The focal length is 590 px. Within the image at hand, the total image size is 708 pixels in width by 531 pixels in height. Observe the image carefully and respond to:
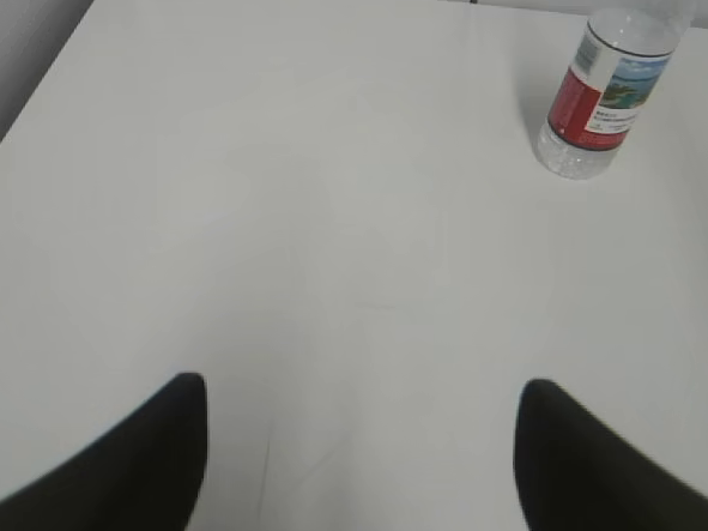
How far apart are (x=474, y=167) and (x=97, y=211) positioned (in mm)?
296

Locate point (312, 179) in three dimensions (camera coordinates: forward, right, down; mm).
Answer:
(466, -33, -69)

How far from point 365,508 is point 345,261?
16.5 centimetres

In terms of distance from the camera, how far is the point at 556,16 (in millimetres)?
657

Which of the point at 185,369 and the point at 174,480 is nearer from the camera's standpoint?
the point at 174,480

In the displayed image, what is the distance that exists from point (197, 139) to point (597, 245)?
1.073 feet

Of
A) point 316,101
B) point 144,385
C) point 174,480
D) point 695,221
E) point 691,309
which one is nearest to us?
point 174,480

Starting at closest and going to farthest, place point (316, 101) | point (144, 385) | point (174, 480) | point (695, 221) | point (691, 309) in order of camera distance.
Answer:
point (174, 480) → point (144, 385) → point (691, 309) → point (695, 221) → point (316, 101)

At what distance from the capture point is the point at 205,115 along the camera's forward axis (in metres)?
0.50

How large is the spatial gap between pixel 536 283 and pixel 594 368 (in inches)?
2.76

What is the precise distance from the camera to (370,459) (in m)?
0.33

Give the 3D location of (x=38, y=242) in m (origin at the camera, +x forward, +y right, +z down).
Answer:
(0.407, -0.215, -0.016)

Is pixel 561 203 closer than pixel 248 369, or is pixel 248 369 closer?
pixel 248 369

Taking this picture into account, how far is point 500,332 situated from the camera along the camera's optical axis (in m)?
0.39

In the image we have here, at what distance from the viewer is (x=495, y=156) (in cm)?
50.1

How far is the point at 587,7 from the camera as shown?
2.191 ft

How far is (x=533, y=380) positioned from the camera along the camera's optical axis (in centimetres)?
37.1

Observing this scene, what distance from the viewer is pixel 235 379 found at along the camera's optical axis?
356 mm

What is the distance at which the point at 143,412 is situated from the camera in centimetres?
9.9

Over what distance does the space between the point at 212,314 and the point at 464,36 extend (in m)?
0.41

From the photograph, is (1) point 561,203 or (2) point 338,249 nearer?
(2) point 338,249

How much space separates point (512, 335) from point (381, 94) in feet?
0.88

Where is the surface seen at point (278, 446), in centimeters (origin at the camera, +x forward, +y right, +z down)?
(33.3, -4.2, 10.1)
